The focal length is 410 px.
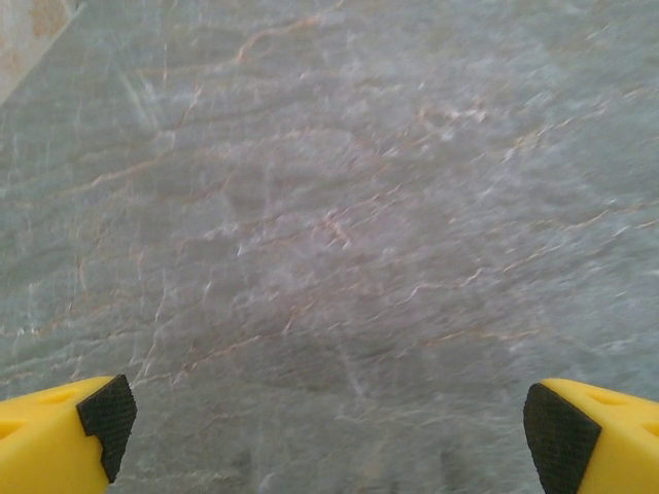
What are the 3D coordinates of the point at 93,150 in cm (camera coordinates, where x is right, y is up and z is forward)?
(-13.2, 5.6, 23.0)

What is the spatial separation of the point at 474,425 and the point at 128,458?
4.72 inches

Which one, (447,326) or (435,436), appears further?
(447,326)

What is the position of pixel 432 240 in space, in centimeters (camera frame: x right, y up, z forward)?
(4.9, 0.3, 18.1)

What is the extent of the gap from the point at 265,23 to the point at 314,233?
0.645ft

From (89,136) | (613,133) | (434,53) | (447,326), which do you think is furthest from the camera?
(434,53)

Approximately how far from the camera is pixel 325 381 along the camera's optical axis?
0.491ft

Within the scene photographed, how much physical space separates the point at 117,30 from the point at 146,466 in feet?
1.015

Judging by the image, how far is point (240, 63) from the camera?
0.270m

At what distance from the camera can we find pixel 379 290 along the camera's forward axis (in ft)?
0.554

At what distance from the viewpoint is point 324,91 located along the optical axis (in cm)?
24.7

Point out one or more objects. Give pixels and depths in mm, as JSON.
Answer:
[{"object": "bare grey table", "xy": [330, 206], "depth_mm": 196}]

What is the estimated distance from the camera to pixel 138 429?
5.67 inches

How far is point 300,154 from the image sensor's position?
0.712 feet

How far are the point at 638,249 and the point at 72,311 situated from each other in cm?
24.4

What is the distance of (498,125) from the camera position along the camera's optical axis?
0.723 ft

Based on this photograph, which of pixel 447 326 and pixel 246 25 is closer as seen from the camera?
pixel 447 326

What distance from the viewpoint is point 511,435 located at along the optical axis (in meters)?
0.135
